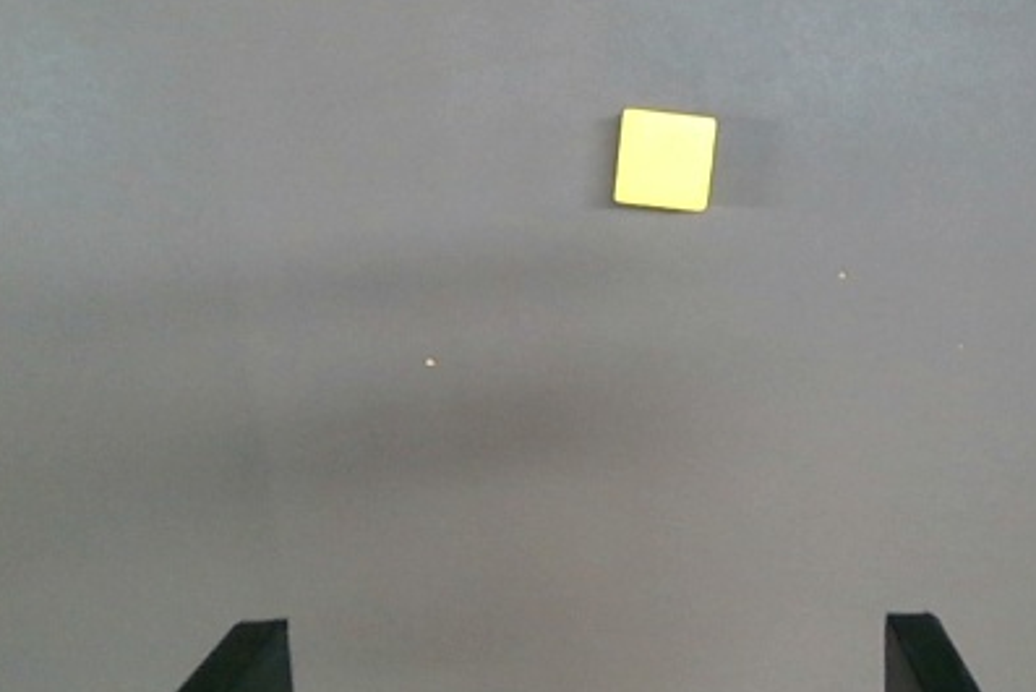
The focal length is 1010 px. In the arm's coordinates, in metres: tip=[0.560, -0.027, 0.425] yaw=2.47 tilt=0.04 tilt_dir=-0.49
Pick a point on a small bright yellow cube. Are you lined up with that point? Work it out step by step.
Small bright yellow cube: pixel (664, 171)
Going straight down, the gripper lands at: (658, 280)
Offset right in the image ≈ 0.004 m
Offset up in the image ≈ 0.064 m
Image right, in the arm's axes = (cos(yaw), sin(yaw)) = (cos(2.47), sin(2.47)) = (-0.783, 0.622)
Image up, in the arm's axes = (-sin(yaw), cos(yaw)) = (-0.622, -0.783)
Move = offset right × image right + offset up × image up = 0.004 × (-0.783, 0.622) + 0.064 × (-0.622, -0.783) = (-0.043, -0.048) m
Goal = tip + move = (0.560, -0.027) + (-0.043, -0.048) = (0.517, -0.075) m
Distance to move = √((-0.043)² + (-0.048)²) = 0.064 m
Lined up (within 0.02 m)? 0.064 ≥ 0.02, so no
